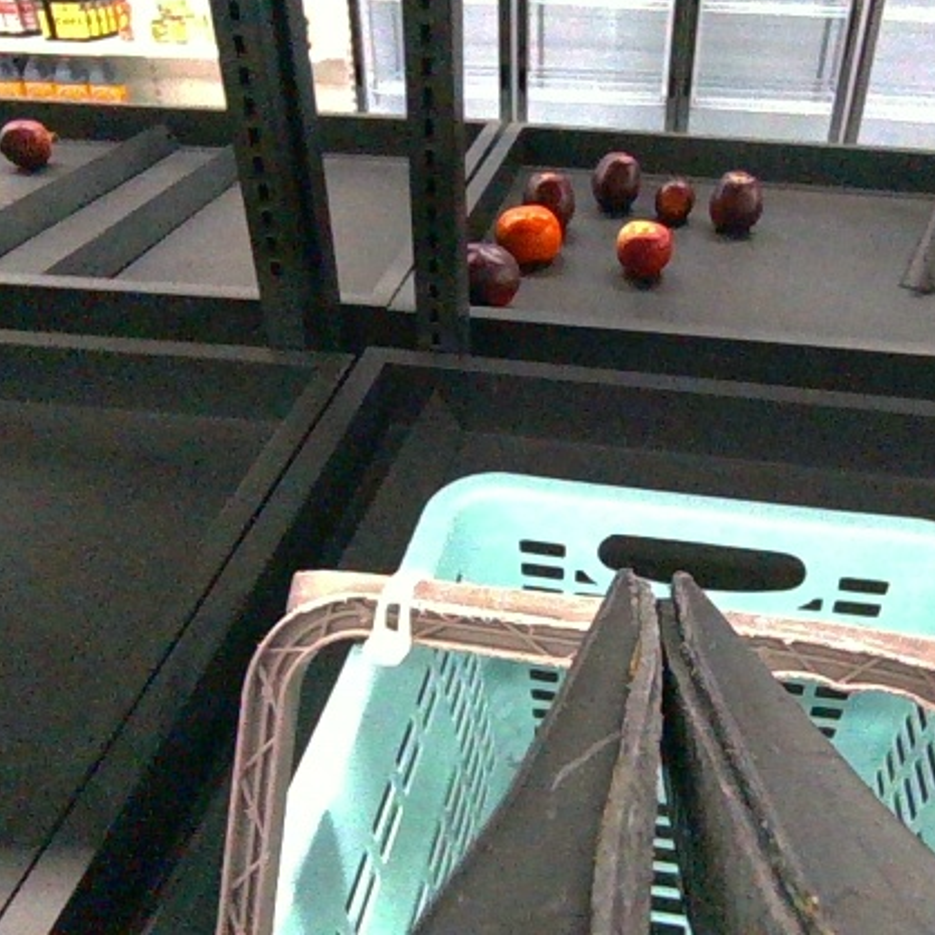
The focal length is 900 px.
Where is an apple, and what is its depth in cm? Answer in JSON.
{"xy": [643, 242], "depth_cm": 123.8}
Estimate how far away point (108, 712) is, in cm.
50.5
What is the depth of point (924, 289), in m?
1.226
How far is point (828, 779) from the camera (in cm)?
6.6
